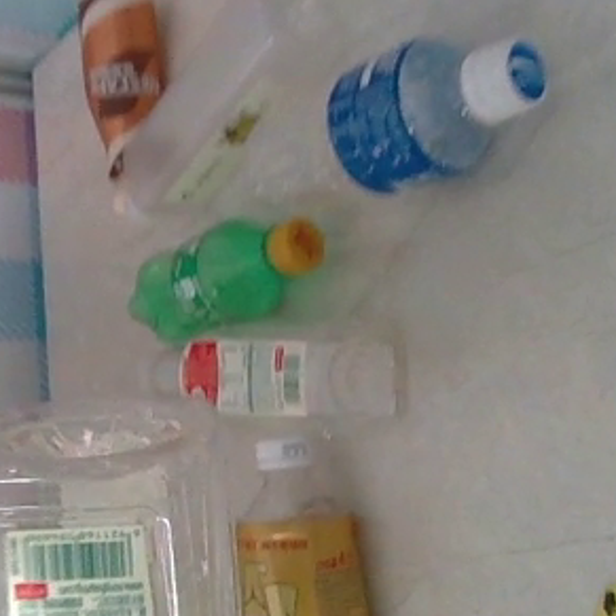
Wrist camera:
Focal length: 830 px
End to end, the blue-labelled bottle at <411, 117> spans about 0.095 m.
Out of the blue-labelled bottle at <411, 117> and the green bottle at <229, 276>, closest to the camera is the blue-labelled bottle.
